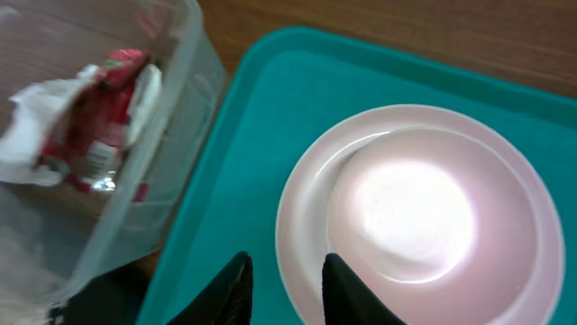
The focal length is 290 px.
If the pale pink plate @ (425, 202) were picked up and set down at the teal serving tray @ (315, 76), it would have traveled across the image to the left.
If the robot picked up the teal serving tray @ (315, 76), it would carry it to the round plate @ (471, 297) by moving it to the right in the frame.
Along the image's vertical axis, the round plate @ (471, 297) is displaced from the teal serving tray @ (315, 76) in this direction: down.
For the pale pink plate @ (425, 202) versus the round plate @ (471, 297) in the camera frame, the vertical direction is up.
